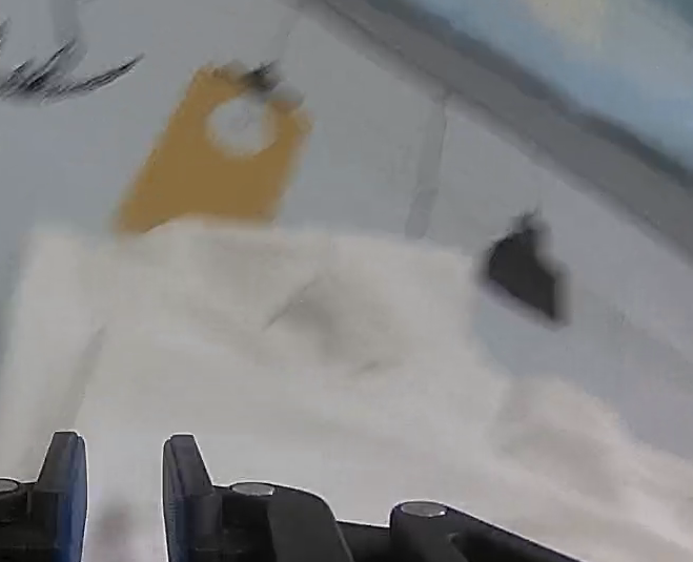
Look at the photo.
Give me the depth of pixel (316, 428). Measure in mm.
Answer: The camera is 308 mm from pixel (316, 428).
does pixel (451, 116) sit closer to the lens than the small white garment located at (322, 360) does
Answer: nope
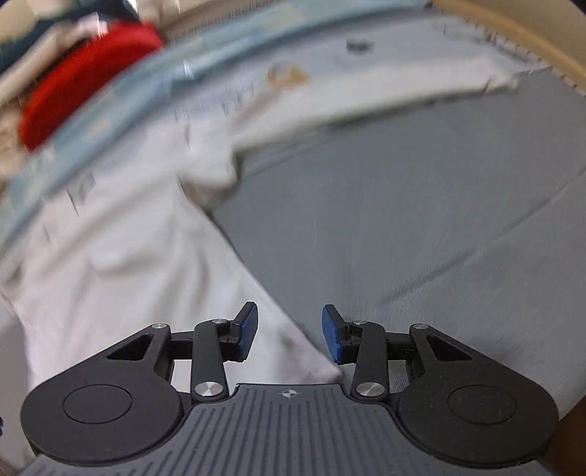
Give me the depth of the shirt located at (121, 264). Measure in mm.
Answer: The camera is 306 mm from the shirt located at (121, 264).
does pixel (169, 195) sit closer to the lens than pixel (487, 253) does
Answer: nope
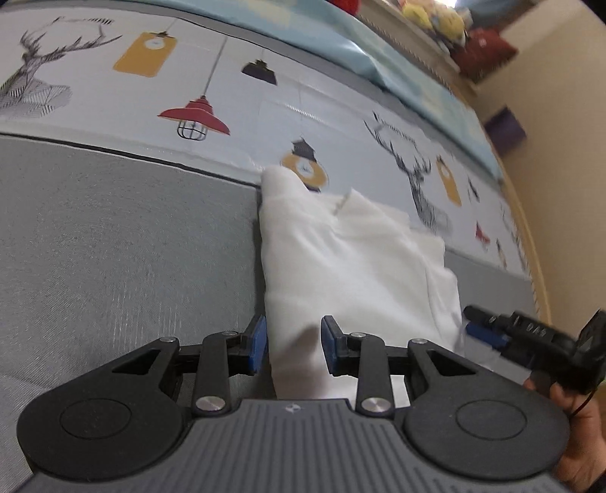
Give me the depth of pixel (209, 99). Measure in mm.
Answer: The camera is 292 mm from pixel (209, 99).
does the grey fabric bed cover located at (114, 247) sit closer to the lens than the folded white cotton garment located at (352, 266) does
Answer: yep
